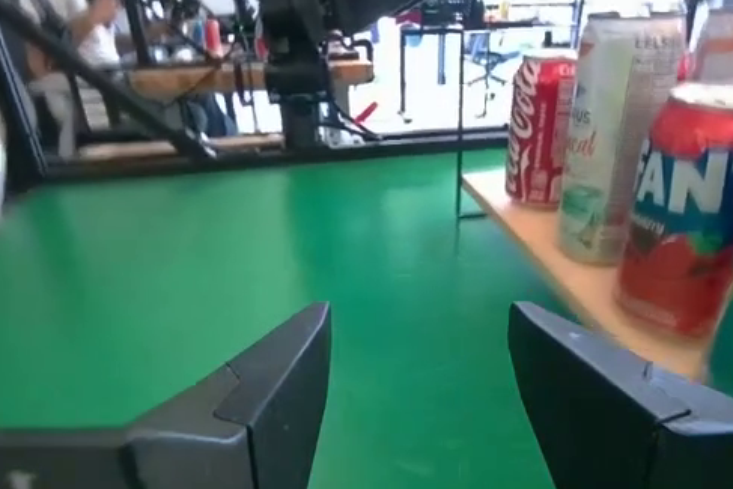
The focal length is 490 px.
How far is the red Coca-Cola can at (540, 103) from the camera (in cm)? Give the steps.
Physical span ≈ 12.2 cm
Edges: (530, 205), (547, 48)
Span in pixels = √((547 − 530)² + (205 − 48)²) = 158 px
Distance from the camera = focal length × physical span ÷ span in pixels = 490 × 12.2 ÷ 158 = 37.8 cm
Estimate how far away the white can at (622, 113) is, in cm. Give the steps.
Physical span ≈ 14.7 cm
Edges: (602, 264), (636, 18)
Span in pixels = √((636 − 602)² + (264 − 18)²) = 248 px
Distance from the camera = focal length × physical span ÷ span in pixels = 490 × 14.7 ÷ 248 = 29.0 cm
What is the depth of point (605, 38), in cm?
26.9
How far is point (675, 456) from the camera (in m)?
0.060
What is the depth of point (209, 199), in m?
0.562
